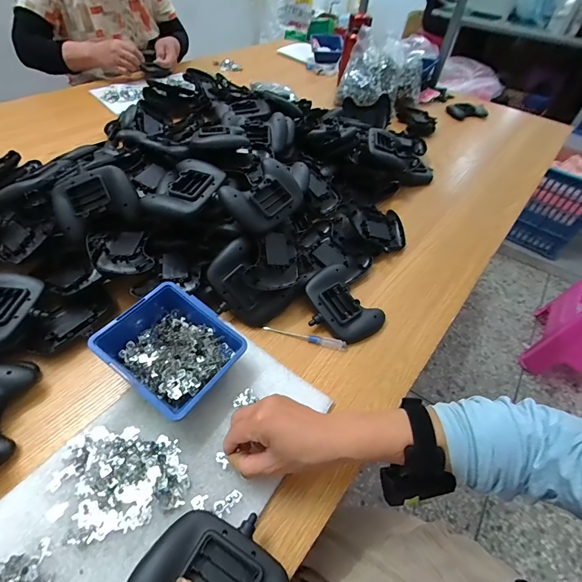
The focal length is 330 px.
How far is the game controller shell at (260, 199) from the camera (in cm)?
49.1
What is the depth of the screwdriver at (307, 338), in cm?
47.8
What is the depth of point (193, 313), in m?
0.376
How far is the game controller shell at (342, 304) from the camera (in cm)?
49.9
